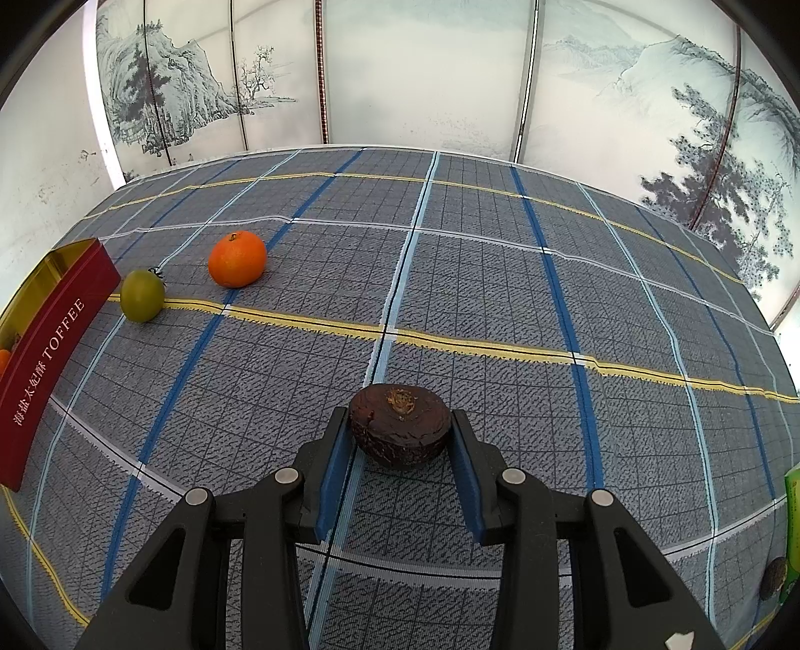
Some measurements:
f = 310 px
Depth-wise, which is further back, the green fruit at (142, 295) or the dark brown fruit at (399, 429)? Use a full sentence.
Of the pair the green fruit at (142, 295) and the dark brown fruit at (399, 429), the one farther out is the green fruit.
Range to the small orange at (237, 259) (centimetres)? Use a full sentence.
The z-distance from the camera to the small orange at (237, 259) is 16.6 centimetres.
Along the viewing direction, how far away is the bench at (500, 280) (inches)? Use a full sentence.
The z-distance from the camera to the bench at (500, 280) is 7.4 inches.
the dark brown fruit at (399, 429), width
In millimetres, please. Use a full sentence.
The estimated width of the dark brown fruit at (399, 429) is 35 millimetres.
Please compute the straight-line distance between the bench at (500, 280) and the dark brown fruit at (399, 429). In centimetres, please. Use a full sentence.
A straight line from the bench at (500, 280) to the dark brown fruit at (399, 429) would be 13.0 centimetres long.
